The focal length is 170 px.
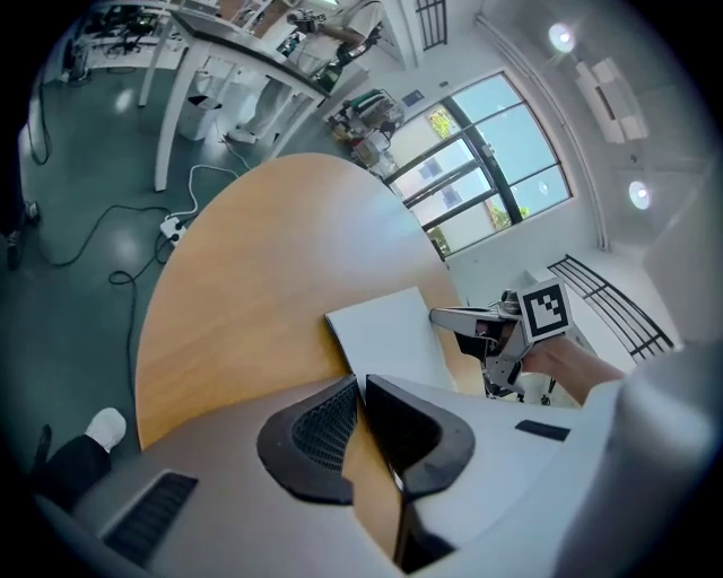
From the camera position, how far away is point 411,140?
3.038m

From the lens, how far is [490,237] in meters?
3.255

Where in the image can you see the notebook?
(389, 333)

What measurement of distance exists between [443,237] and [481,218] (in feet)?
3.411

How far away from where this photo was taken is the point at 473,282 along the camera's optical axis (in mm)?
3855

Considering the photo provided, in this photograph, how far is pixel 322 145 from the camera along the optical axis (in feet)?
7.187

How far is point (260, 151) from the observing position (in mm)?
1055

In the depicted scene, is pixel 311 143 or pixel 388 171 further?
pixel 388 171

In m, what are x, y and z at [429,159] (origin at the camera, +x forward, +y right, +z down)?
(3.160, 1.621, -3.076)

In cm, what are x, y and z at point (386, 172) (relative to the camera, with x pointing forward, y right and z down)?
(360.8, 67.1, -295.2)

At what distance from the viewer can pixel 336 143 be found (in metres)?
2.676

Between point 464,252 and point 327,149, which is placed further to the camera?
point 464,252

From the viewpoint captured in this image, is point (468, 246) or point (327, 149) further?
point (468, 246)

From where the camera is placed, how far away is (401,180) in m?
3.644

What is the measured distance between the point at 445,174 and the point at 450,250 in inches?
72.44

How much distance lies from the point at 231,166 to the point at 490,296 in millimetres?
5306

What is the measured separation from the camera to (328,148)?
7.538ft

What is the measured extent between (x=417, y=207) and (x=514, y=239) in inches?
95.94
